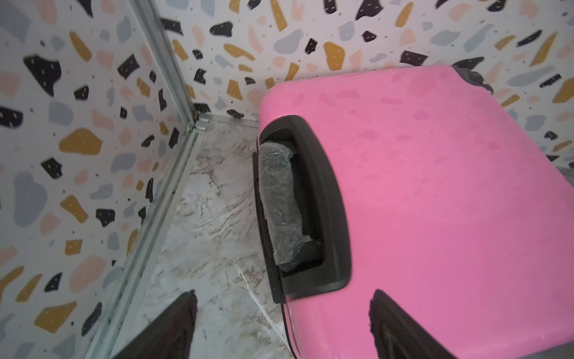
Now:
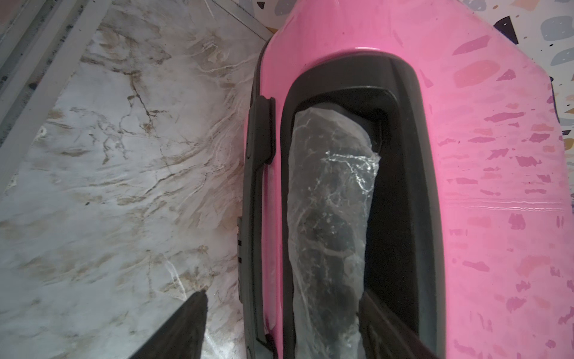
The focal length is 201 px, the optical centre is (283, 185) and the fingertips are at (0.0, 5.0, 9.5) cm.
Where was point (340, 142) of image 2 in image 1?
[267, 151]
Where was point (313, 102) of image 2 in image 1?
[264, 143]
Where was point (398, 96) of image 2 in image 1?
[291, 126]
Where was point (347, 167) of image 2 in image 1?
[275, 158]
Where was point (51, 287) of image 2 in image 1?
[183, 281]
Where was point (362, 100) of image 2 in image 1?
[281, 135]
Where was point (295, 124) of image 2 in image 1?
[258, 154]
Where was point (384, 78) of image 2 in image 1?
[282, 123]
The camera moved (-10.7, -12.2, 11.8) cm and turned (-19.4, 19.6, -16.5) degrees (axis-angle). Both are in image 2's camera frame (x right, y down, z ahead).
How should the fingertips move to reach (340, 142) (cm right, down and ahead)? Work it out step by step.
Same point in image 1: (267, 151)
Lens distortion: small
Corrected for the turn = (267, 151) rotated by (19.4, -19.6, 16.5) degrees = (210, 51)
Shift in x = 210 - 340 = -130 px
Pixels from centre = 210 - 283 = -73 px
Depth = (focal length × move right - pixels from centre × move ahead) / shift = (201 × (-10.7) - (-73) × 11.8) / (-130) = (-2150.7 - (-861.4)) / (-130) = -1289.3 / (-130) = 9.9 cm
Right of the camera = (x - centre x) × depth / focal length = (340 - 283) × 9.9 / 201 = 2.8 cm
Down from the camera = (y - centre y) × depth / focal length = (142 - 185) × 9.9 / 201 = -2.1 cm
Offset = (right, down, depth) - fingertips = (2.8, -2.1, 9.9) - (0.0, 5.0, 9.5) = (2.8, -7.1, 0.4) cm
Between the fingers? no
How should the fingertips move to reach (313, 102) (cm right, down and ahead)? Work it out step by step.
Same point in image 1: (264, 143)
Lens distortion: small
Corrected for the turn = (264, 143) rotated by (19.4, -19.6, 16.5) degrees = (209, 39)
Shift in x = 209 - 313 = -104 px
Pixels from centre = 209 - 283 = -74 px
Depth = (focal length × move right - pixels from centre × move ahead) / shift = (201 × (-10.7) - (-74) × 11.8) / (-104) = (-2150.7 - (-873.2)) / (-104) = -1277.5 / (-104) = 12.3 cm
Right of the camera ≈ 1.8 cm
Down from the camera ≈ -4.7 cm
Offset = (right, down, depth) - fingertips = (1.8, -4.7, 12.3) - (0.0, 5.0, 9.5) = (1.8, -9.7, 2.8) cm
Between the fingers? no
